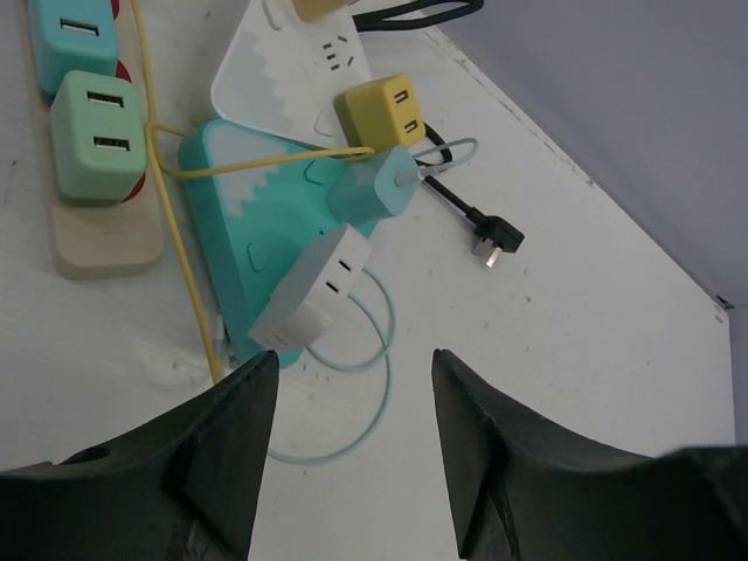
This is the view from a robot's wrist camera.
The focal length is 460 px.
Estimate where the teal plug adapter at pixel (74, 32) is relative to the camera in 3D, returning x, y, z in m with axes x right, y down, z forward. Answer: (-0.118, -0.097, 0.173)
